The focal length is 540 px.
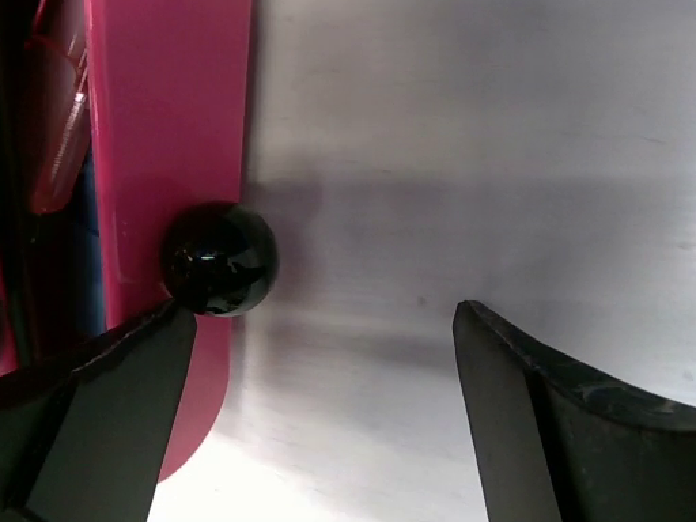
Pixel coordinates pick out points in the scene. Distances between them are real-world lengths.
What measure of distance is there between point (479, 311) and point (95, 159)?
9.7 cm

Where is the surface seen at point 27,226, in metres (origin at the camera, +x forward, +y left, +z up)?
(0.125, 0.076, 0.008)

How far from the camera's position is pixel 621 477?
61mm

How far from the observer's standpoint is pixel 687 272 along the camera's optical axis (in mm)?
124

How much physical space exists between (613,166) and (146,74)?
10.9 centimetres

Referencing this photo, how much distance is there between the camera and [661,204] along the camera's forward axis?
0.396 feet

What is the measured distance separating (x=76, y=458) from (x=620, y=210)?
0.405 ft

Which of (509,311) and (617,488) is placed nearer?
(617,488)

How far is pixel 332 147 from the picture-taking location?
0.153 meters

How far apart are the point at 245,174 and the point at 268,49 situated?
0.040m

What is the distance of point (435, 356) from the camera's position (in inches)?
6.48

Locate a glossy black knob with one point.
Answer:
(218, 257)

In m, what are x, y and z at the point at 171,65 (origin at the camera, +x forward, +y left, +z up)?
(0.124, 0.042, 0.046)

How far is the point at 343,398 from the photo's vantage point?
0.189m

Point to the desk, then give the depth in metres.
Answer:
(526,125), 0.127 metres

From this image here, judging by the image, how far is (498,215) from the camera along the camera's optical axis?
13.9 cm

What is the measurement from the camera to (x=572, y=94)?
120mm

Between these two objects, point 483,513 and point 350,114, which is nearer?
point 350,114

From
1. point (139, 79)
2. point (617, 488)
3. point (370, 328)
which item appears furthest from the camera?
point (370, 328)
